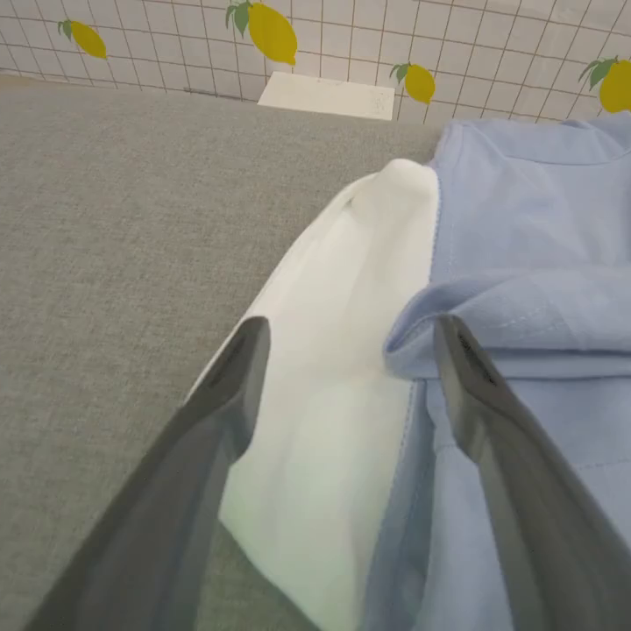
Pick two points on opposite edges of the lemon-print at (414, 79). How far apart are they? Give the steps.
True size ≈ 7.9 cm
Edge pixels: (399, 64), (431, 96)
Size in the image = √((431 − 399)² + (96 − 64)²) = 45 px
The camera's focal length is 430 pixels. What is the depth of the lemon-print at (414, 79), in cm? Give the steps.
Depth = focal length × true size ÷ size in the image = 430 × 7.9 ÷ 45 = 75.5 cm
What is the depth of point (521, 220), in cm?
21.5
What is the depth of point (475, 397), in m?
0.084
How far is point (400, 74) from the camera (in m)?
0.735
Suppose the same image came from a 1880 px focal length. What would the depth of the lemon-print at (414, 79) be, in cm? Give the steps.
Depth = focal length × true size ÷ size in the image = 1880 × 7.9 ÷ 45 = 330.0 cm
